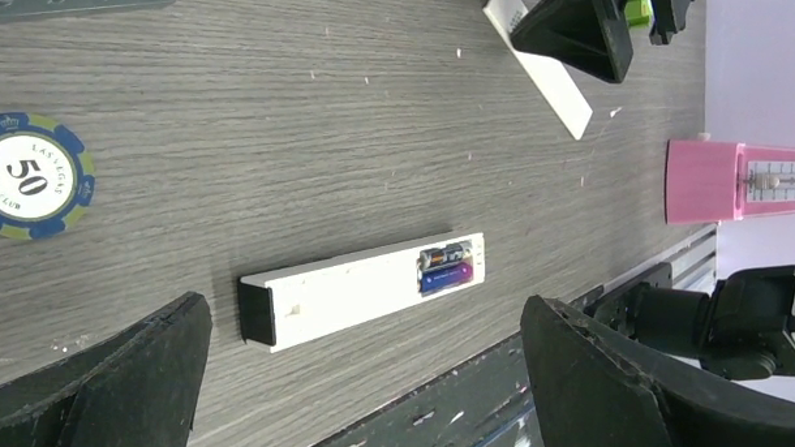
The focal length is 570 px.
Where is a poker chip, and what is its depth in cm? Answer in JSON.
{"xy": [18, 166], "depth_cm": 17.5}
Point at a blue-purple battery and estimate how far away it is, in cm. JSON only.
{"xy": [456, 274], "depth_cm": 31.0}
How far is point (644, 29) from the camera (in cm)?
54.3
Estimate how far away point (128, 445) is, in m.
0.097
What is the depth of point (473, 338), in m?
0.366
